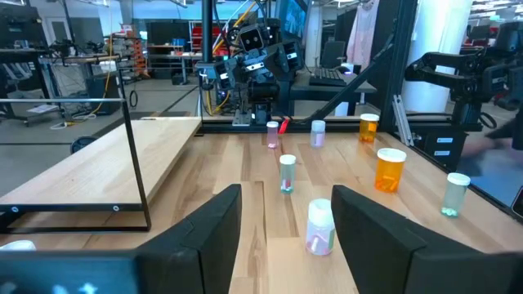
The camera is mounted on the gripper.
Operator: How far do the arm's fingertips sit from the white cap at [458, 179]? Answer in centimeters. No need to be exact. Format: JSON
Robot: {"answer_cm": 31}
